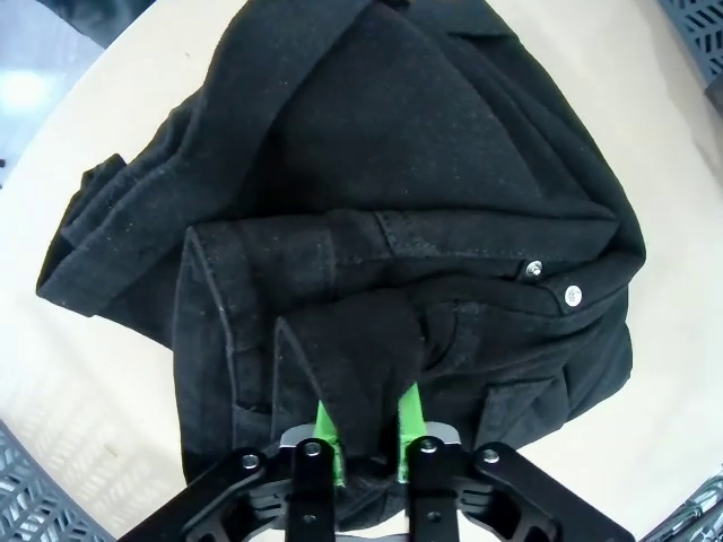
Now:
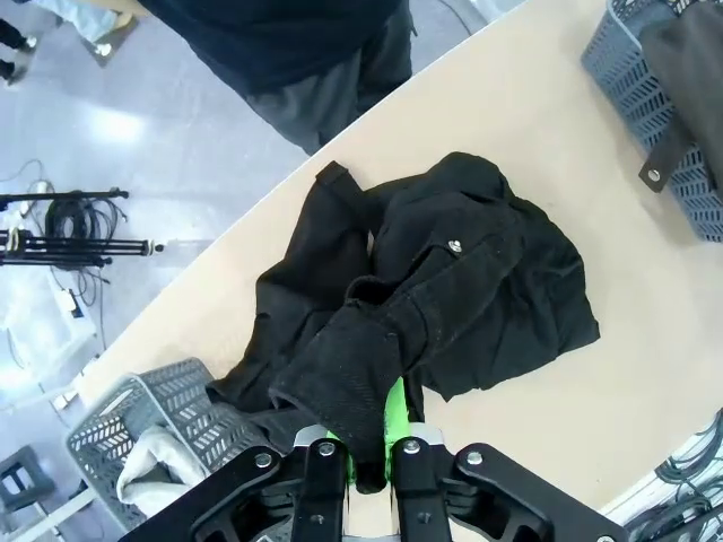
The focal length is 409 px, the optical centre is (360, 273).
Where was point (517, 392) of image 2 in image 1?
hidden
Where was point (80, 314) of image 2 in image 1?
out of view
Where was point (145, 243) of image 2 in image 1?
hidden
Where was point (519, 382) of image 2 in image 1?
hidden
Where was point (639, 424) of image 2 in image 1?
[658, 478]
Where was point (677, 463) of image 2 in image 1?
hidden
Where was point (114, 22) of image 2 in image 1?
out of view
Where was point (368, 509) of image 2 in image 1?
out of view
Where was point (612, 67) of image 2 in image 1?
out of view
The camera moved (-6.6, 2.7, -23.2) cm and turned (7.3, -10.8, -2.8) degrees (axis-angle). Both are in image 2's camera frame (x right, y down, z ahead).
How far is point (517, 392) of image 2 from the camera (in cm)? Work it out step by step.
In image 1: hidden, so can't triangulate
Estimated depth ≈ 43.5 cm
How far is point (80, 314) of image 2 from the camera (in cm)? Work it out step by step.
In image 1: out of view, so can't triangulate
Estimated depth ≈ 151.2 cm
